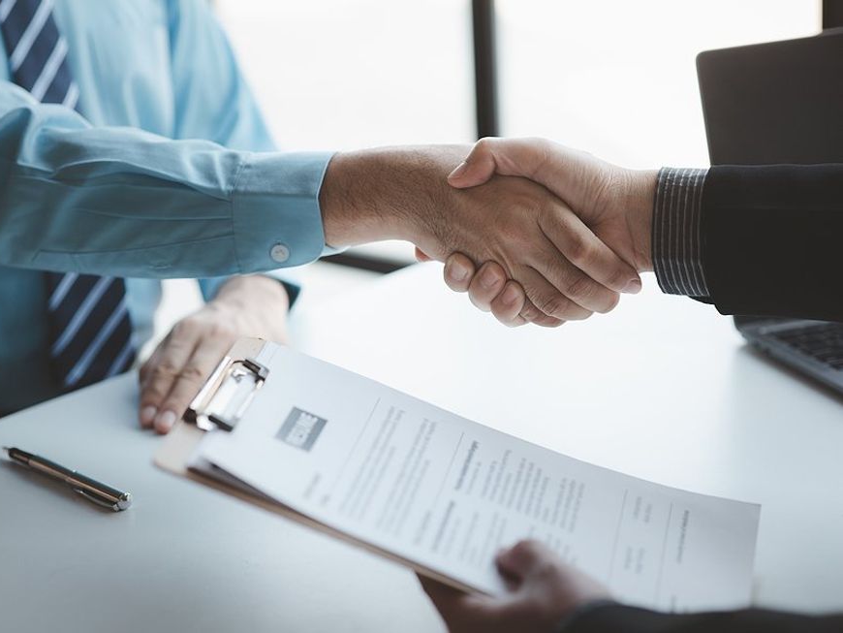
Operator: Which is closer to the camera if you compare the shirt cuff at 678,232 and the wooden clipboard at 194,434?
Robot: The wooden clipboard.
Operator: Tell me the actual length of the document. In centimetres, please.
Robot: 30.4 centimetres.
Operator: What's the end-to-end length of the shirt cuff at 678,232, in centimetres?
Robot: 8.5 centimetres.
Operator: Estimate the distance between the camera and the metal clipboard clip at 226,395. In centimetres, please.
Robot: 74.1 centimetres.
